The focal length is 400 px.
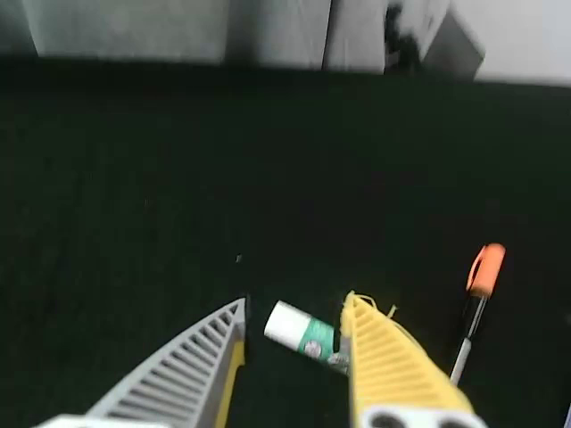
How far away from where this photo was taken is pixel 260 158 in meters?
0.334

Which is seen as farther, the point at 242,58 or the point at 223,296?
the point at 242,58

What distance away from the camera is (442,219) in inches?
12.43

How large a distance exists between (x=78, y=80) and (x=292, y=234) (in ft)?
0.793

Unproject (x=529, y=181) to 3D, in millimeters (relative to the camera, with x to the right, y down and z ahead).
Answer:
(215, -25, 344)

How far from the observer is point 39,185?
0.302 meters

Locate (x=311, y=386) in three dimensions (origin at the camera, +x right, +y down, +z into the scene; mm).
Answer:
(22, 106, 245)

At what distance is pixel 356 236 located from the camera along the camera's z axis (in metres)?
0.302

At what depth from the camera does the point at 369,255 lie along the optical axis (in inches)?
11.62

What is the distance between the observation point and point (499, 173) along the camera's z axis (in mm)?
346

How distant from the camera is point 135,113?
349 millimetres

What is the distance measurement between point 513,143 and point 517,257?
4.73 inches

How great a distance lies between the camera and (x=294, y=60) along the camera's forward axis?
0.412 m

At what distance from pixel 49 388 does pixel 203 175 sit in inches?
6.80

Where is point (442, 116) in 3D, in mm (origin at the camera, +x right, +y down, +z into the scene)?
(155, -88, 379)

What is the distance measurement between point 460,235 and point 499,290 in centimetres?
4.6

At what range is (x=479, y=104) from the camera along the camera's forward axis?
0.394 meters

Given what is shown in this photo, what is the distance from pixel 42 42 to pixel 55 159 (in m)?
0.146

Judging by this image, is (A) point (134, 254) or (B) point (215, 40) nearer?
(A) point (134, 254)

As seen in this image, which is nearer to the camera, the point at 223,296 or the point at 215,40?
the point at 223,296
